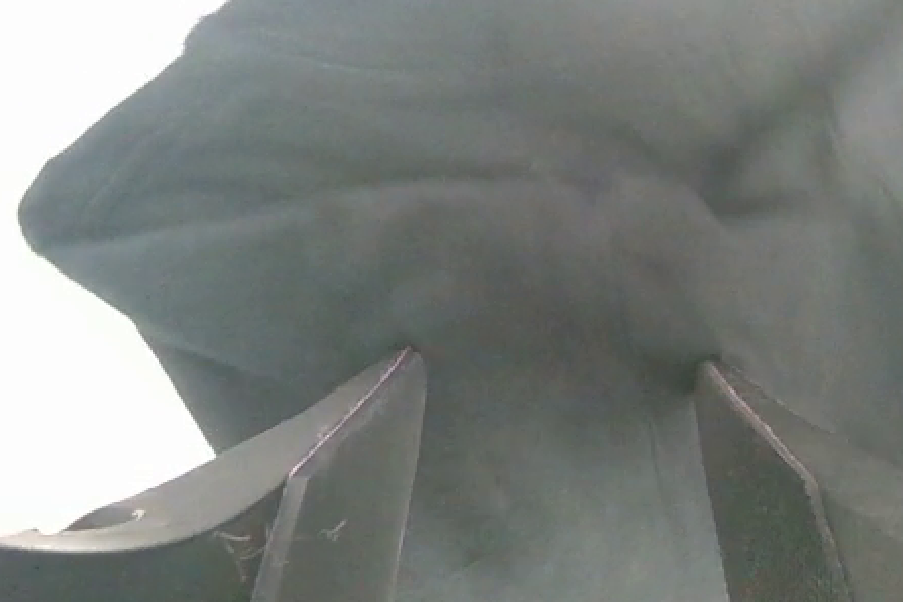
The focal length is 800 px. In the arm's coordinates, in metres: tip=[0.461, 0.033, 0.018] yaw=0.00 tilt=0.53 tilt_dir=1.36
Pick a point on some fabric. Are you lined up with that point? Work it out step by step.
Fabric: at (845, 110)
Going straight down, the gripper lands at: (546, 347)
Offset right in the image ≈ 0.058 m
Offset up in the image ≈ 0.046 m
Image right, in the arm's axes = (cos(yaw), sin(yaw)) = (cos(0.00), sin(0.00)) = (1.000, 0.000)
Image up, in the arm's axes = (-sin(yaw), cos(yaw)) = (0.000, 1.000)
Move = offset right × image right + offset up × image up = 0.058 × (1.000, 0.000) + 0.046 × (0.000, 1.000) = (0.058, 0.046) m
Target = tip + move = (0.461, 0.033) + (0.058, 0.046) = (0.519, 0.079) m
Length of the move = √(0.058² + 0.046²) = 0.074 m
Lined up (within 0.02 m)? 0.074 ≥ 0.02, so no
